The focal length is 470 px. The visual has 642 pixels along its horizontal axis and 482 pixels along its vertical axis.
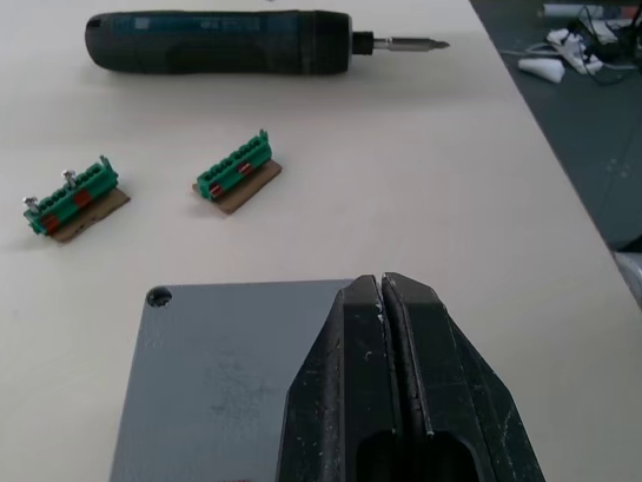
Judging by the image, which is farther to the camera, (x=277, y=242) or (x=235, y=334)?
(x=277, y=242)

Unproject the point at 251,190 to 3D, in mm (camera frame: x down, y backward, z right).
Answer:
(-28, -258, -38)

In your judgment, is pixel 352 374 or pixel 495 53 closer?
pixel 352 374

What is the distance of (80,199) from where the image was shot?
0.786ft

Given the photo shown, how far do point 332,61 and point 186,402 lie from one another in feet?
0.841

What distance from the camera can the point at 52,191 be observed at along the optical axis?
25.9cm

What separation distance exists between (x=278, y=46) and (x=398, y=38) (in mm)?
89

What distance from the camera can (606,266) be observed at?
231mm

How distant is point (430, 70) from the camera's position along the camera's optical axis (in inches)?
13.27

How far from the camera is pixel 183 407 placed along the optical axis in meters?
0.127

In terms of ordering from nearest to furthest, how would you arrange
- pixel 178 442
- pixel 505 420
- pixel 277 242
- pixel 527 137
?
pixel 505 420 < pixel 178 442 < pixel 277 242 < pixel 527 137

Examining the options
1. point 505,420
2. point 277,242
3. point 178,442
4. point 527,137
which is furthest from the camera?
point 527,137

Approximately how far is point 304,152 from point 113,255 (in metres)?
0.121

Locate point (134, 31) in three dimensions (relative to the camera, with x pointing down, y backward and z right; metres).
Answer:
(-0.134, -0.301, -0.119)

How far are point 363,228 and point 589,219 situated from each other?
128 millimetres

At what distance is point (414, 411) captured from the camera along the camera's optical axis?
59mm

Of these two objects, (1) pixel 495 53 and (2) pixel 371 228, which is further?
(1) pixel 495 53

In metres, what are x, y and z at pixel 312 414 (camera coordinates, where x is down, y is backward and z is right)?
(0.023, -0.060, -0.001)

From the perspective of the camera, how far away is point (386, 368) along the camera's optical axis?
0.065 metres

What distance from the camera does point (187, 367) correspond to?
0.134m

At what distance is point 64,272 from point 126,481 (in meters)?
0.138

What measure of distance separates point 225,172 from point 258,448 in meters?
0.163

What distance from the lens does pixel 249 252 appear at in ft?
0.768
